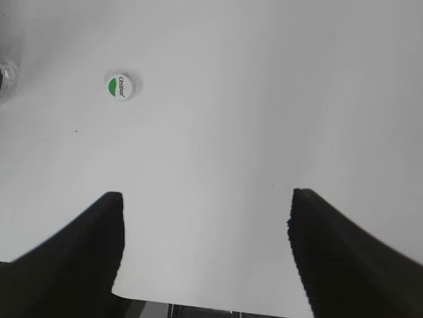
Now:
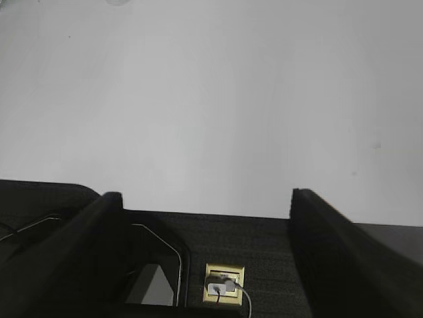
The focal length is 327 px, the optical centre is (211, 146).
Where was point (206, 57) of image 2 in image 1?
[198, 156]
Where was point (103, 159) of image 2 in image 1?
hidden
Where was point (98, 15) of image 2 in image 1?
[97, 109]
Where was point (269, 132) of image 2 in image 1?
[253, 232]
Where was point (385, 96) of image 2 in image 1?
[368, 204]
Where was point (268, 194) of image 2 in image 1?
[248, 291]
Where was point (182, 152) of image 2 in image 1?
[171, 246]
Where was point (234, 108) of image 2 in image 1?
[221, 207]
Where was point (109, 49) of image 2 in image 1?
[107, 143]
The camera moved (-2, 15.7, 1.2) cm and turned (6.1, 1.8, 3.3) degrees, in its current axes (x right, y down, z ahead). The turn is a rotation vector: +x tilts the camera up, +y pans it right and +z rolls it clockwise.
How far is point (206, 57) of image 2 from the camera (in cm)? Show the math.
In image 1: (198, 156)
Lens distortion: small
Without the rotation = (198, 156) rotated by (-6.1, -1.8, -3.3) degrees = (189, 192)
Parallax in y = 192 - 57 = 135 px
Pixels from centre = 192 - 146 = 46 px
Depth = (focal length * move down - pixels from centre * move ahead) / parallax = (327 * 15.7 - 46 * 1.2) / 135 = (5133.9 - 55.2) / 135 = 5078.7 / 135 = 37.6 cm
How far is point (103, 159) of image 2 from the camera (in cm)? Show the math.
In image 1: hidden, so can't triangulate
Depth ≈ 36.3 cm
